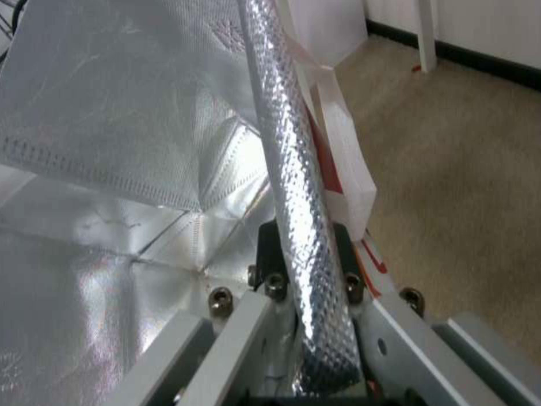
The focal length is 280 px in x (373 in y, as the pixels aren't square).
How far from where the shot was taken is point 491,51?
0.898 metres

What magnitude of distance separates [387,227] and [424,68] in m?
0.594

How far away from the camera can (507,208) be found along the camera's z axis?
2.236 ft

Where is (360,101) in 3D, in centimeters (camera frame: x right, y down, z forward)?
(38.4, -32.3, 118.6)

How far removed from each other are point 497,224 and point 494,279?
12.1cm

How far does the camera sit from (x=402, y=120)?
101.5cm

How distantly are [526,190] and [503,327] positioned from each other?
0.977 feet

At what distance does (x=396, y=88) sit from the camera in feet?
3.664

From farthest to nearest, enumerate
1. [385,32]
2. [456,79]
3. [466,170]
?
[385,32]
[456,79]
[466,170]

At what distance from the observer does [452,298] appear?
630 millimetres

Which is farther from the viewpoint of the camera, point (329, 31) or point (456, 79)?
point (329, 31)

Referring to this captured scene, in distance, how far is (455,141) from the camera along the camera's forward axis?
854mm

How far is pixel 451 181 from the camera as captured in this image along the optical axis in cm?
79.3

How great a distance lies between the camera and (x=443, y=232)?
28.50 inches

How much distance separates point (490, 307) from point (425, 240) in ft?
0.606

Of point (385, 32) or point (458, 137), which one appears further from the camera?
point (385, 32)

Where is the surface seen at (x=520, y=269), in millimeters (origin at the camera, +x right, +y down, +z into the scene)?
(551, 109, 601)
